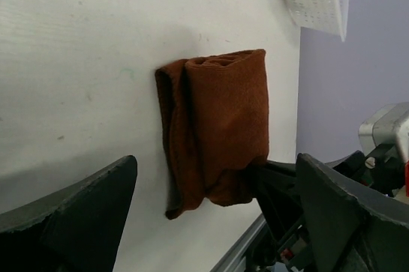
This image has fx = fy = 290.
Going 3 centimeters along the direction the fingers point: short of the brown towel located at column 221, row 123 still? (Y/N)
Y.

